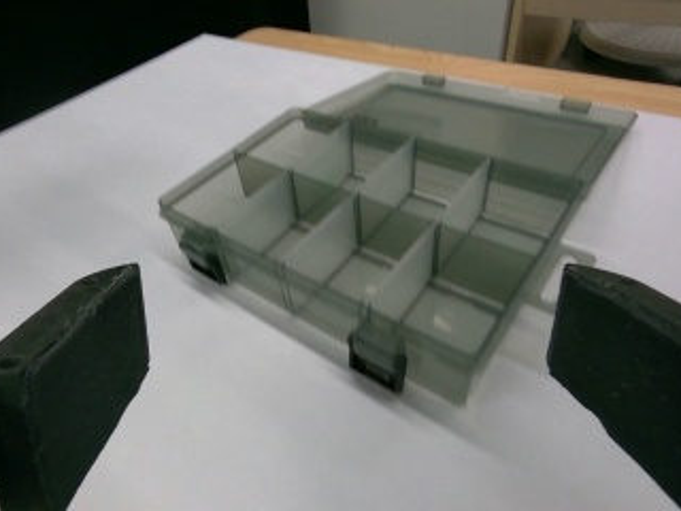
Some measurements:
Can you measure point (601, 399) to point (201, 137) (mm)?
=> 380
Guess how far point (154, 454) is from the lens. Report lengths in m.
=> 0.196
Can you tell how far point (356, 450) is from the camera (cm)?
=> 19.3
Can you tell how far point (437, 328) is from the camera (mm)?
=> 232
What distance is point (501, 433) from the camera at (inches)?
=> 7.6
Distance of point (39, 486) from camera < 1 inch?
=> no
